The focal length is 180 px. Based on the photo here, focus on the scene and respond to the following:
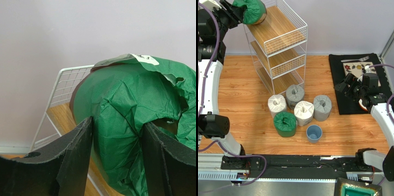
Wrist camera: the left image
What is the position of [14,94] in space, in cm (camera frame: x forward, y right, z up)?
(46.8, -20.8, 1.0)

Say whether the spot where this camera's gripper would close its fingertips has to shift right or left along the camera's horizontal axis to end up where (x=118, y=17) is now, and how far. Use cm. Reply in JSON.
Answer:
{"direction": "right", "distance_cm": 2.6}

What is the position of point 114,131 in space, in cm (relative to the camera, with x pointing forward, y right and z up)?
(12.6, 1.3, -2.4)

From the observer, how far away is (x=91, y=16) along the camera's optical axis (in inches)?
13.99

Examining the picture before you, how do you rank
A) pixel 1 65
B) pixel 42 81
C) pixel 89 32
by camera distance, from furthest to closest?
pixel 42 81
pixel 1 65
pixel 89 32

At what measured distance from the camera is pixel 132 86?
13.1 cm

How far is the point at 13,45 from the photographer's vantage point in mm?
378

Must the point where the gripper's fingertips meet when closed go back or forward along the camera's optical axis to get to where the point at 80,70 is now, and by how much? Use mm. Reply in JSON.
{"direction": "forward", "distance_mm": 92}

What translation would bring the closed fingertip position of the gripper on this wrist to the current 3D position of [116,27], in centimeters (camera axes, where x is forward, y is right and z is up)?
(23.0, 2.5, 17.2)

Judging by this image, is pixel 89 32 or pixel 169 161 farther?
pixel 89 32

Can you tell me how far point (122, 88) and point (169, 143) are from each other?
0.183 ft

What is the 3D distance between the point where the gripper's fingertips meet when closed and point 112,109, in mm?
25

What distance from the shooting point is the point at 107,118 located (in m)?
0.13

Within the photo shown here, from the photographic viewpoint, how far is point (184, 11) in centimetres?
36.9

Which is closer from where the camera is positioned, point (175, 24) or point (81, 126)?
point (81, 126)

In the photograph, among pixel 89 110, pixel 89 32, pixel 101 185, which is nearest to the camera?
pixel 89 110

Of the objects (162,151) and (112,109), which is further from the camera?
(112,109)

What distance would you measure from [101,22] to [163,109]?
29.0 cm

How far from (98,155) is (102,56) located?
32.2 cm

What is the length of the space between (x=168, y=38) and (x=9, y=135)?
0.55 metres

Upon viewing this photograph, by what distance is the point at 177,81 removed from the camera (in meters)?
0.13

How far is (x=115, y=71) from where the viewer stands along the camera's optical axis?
0.472 ft

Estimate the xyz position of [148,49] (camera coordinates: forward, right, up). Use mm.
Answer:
(425, 125, 121)

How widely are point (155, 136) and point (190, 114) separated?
59 mm

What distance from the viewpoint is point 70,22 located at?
0.36m

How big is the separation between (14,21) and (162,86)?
321 millimetres

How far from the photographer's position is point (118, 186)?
0.439ft
